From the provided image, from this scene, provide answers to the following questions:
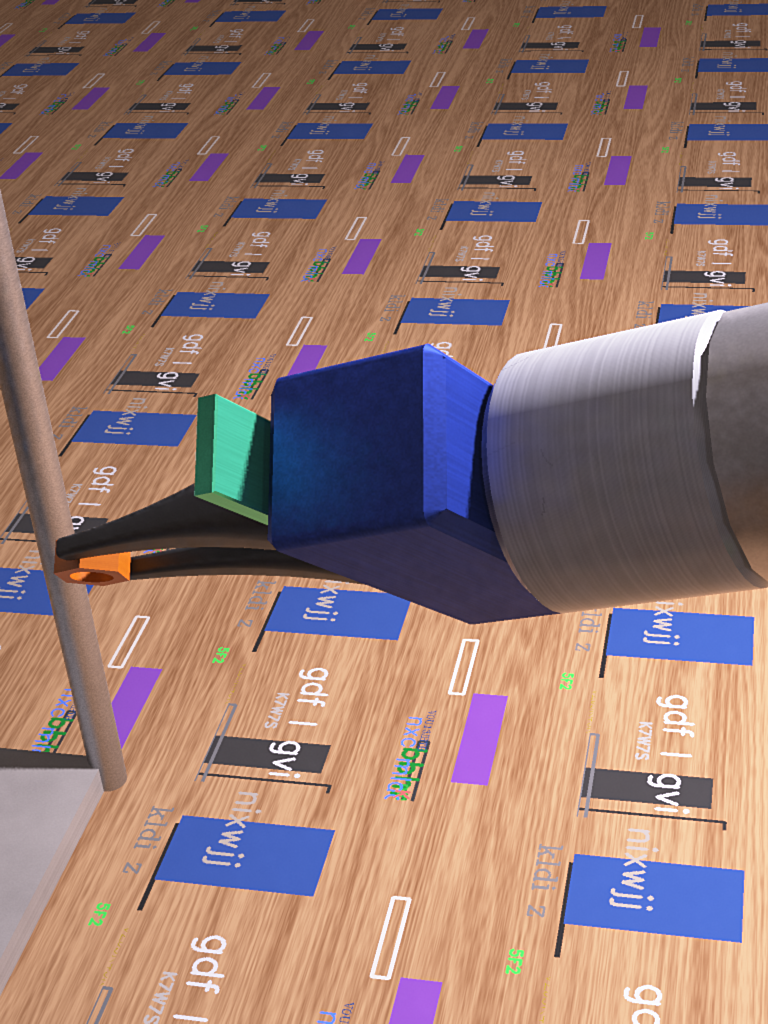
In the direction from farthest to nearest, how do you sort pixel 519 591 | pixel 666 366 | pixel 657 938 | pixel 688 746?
pixel 688 746 > pixel 657 938 > pixel 519 591 > pixel 666 366

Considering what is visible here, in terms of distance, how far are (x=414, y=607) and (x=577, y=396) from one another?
576mm

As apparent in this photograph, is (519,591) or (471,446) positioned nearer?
(471,446)

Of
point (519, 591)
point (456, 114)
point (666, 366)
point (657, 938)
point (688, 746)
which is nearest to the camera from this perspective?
point (666, 366)

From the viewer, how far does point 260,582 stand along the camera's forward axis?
3.167ft

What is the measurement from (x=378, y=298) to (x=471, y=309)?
78 millimetres

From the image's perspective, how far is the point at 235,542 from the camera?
417 mm

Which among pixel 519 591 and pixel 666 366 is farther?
pixel 519 591

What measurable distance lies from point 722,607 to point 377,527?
22.99 inches

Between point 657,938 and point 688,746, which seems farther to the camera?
point 688,746

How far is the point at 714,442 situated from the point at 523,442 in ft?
0.15

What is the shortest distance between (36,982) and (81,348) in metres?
0.63

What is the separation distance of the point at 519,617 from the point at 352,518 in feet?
0.31

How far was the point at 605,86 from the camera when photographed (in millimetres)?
1655

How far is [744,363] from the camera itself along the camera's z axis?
1.130 feet

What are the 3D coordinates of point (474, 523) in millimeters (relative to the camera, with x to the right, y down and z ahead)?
(21, 3, 368)

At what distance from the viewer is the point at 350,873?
0.76 meters

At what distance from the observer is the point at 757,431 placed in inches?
13.33

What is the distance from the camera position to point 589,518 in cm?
36.0

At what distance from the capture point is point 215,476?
36.8 cm

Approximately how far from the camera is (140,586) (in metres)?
0.97

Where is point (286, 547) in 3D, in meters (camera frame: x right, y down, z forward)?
(-0.023, 0.008, 0.376)

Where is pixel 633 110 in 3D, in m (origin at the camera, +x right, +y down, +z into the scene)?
(0.245, -0.394, 1.590)
